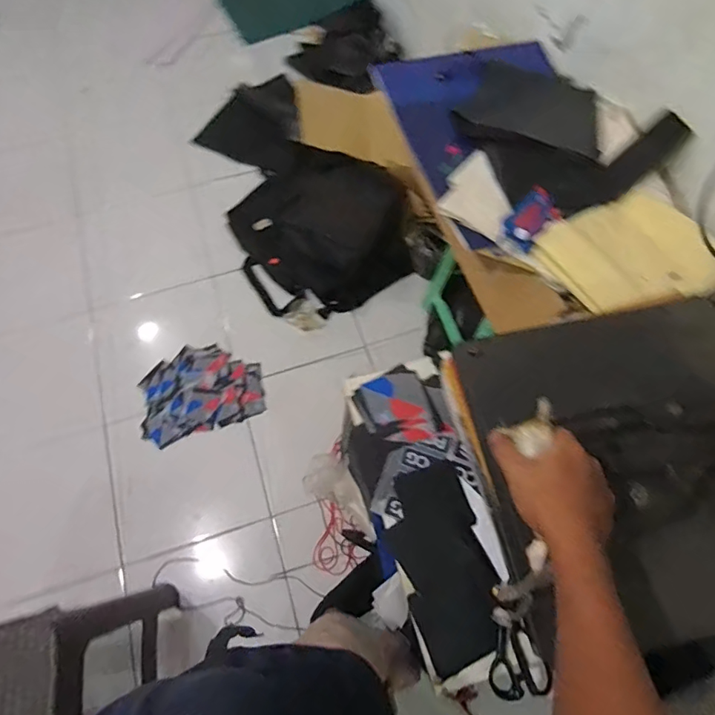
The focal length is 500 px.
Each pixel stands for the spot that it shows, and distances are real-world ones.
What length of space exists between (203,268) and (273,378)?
460 millimetres

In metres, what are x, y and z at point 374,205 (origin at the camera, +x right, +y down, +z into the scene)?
(0.054, -0.493, 1.620)

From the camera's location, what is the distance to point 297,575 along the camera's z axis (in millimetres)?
1261

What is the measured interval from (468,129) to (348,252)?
62.7 centimetres

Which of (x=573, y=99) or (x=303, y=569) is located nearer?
(x=573, y=99)

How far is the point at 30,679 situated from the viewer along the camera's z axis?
790mm

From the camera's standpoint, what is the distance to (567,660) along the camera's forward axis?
37.5 cm

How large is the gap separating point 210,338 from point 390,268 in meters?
0.603

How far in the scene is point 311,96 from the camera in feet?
5.374

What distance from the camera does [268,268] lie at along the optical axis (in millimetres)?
1611

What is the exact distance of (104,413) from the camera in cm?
141.5

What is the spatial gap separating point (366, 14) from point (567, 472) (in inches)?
87.26

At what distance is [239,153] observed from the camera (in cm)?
204.5

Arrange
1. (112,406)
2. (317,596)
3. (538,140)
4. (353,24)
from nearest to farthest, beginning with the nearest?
(538,140) → (317,596) → (112,406) → (353,24)

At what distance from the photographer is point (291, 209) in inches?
64.35

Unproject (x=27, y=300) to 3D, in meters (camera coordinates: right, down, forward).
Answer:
(-1.031, -0.179, 1.553)

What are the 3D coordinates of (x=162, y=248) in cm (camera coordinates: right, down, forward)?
(-65.1, -36.2, 165.8)

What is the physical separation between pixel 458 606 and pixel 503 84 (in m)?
1.019

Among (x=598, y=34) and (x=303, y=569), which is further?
(x=303, y=569)

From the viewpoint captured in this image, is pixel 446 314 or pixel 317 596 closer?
pixel 317 596

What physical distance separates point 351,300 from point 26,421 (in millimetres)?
1012

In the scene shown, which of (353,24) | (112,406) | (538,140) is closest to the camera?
(538,140)

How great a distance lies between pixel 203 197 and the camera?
5.670ft
